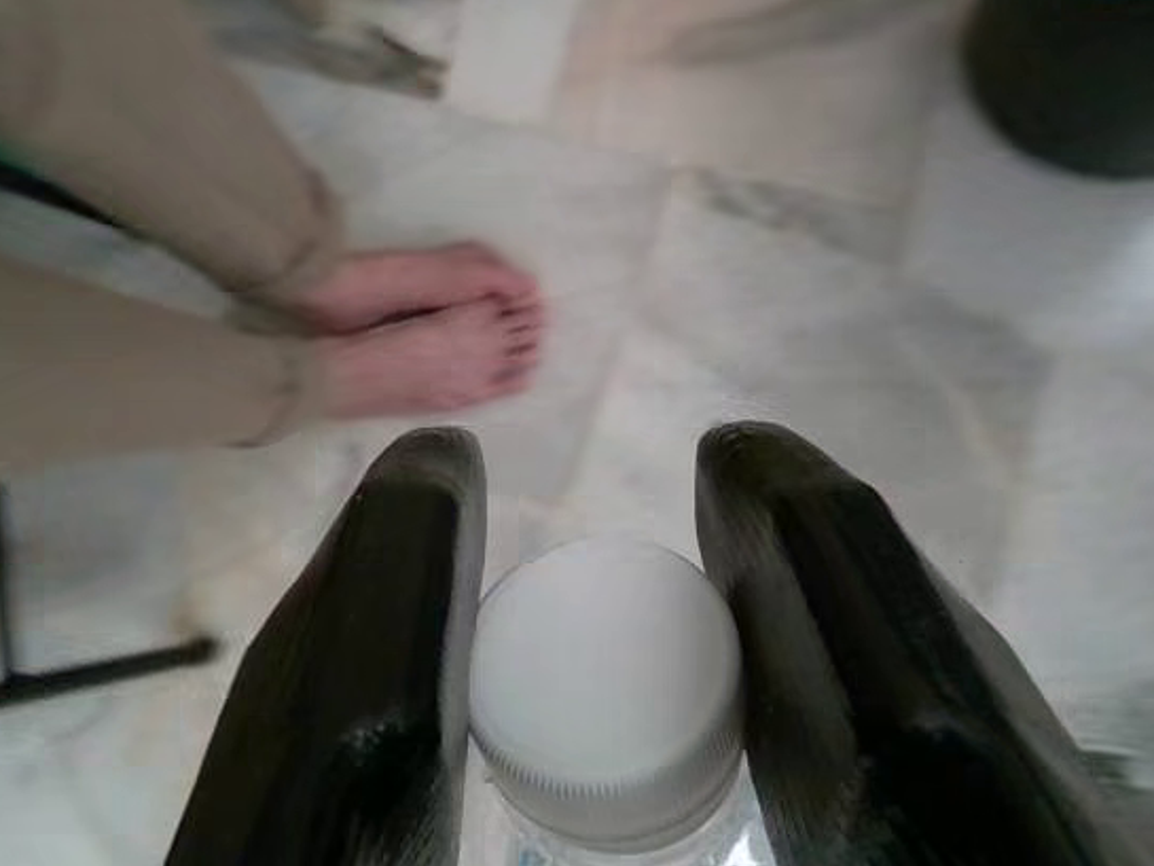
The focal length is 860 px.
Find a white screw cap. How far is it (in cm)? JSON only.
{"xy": [606, 689], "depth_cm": 7.8}
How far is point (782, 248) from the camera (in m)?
0.728
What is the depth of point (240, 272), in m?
0.623
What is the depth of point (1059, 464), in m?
0.648
